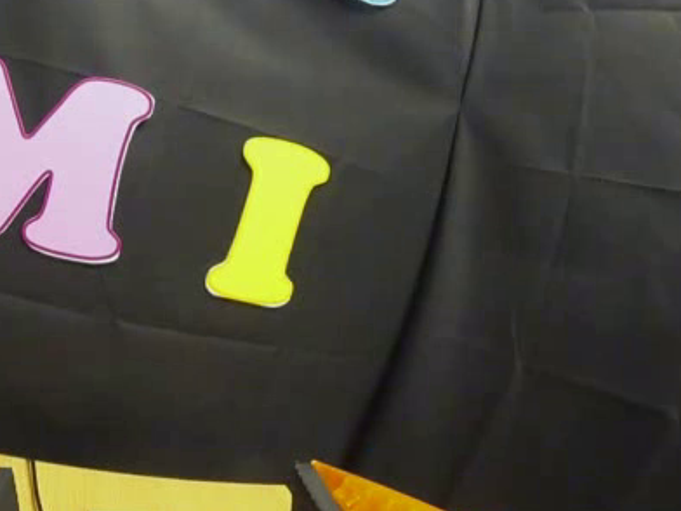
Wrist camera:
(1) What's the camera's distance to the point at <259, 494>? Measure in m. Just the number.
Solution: 0.775
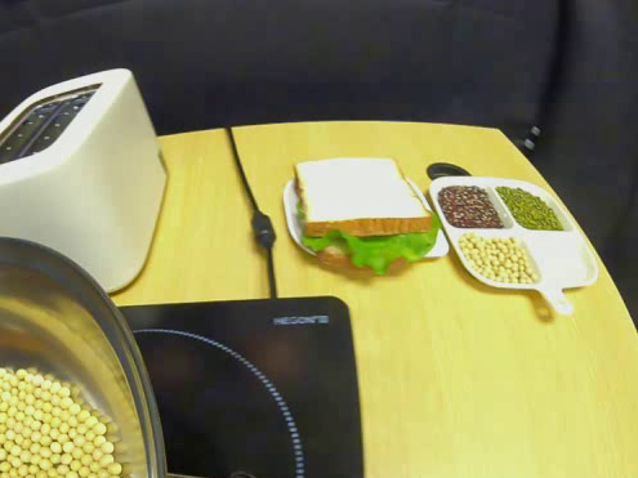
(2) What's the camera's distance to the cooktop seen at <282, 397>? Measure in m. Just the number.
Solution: 0.220
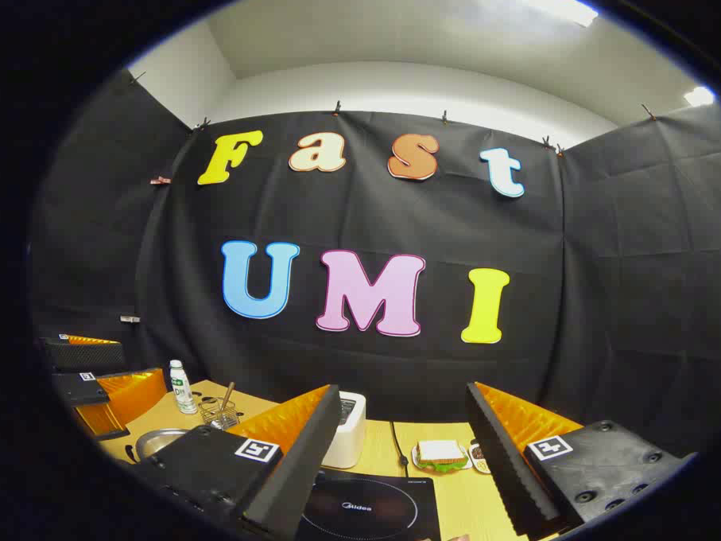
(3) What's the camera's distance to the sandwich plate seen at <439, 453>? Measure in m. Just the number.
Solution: 0.446
